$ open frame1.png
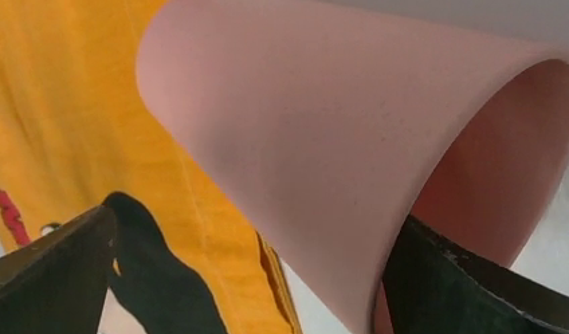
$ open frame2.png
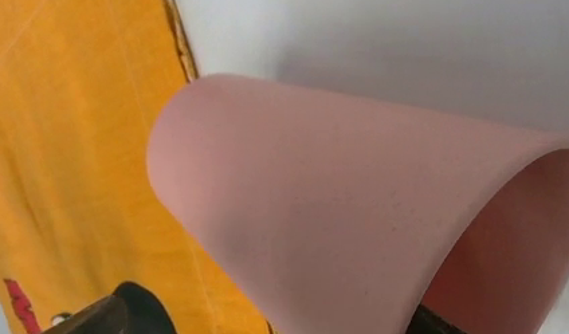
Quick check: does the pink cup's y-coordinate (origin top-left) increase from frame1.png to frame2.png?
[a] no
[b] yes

b

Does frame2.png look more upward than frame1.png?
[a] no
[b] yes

b

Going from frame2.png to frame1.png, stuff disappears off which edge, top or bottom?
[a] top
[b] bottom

a

